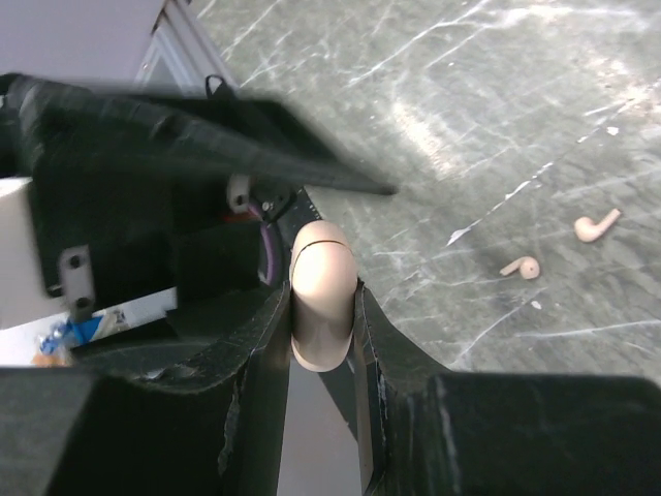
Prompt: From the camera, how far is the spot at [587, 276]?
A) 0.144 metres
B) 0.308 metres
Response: B

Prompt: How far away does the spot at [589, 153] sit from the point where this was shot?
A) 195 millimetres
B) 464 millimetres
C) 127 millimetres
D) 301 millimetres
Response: D

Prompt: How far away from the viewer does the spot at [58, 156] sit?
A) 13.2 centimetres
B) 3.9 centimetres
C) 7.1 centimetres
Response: A

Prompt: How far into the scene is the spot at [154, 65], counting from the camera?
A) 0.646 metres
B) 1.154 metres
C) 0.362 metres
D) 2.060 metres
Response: A

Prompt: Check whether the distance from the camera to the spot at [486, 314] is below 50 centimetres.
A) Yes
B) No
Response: A

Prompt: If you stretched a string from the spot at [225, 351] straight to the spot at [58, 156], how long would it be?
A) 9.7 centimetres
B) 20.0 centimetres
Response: A

